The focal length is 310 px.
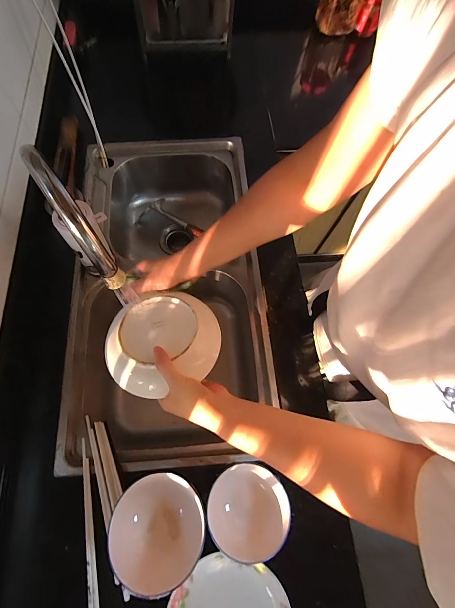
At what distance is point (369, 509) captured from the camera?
0.310 meters

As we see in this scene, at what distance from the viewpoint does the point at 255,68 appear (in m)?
1.056

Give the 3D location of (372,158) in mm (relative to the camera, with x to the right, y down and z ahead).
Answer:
(150, -153, 322)

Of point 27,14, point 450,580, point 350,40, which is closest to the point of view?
point 450,580

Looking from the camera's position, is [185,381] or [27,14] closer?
[185,381]

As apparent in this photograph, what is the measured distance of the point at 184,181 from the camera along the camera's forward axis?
87.1cm

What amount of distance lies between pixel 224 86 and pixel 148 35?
0.321 metres

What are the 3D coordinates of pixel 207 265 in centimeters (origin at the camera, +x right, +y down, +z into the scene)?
(-3.4, -6.2, 47.8)

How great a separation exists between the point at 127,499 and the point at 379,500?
0.318m

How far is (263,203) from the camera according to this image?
0.438m

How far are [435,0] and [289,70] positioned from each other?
112.1 centimetres

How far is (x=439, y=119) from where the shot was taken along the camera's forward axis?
224mm

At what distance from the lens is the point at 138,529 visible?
0.418m

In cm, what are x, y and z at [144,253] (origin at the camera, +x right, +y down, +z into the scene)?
(-25.6, -15.7, 90.9)

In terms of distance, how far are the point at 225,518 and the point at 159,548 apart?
0.101m

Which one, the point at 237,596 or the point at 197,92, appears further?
the point at 197,92

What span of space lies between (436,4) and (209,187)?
28.16 inches

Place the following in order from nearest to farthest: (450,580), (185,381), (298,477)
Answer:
(450,580) → (298,477) → (185,381)

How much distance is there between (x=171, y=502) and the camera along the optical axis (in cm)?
43.8

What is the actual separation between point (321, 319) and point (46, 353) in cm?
62.1

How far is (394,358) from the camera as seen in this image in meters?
0.293

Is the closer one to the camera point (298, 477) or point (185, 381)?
point (298, 477)

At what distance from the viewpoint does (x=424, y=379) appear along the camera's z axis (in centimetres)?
26.3
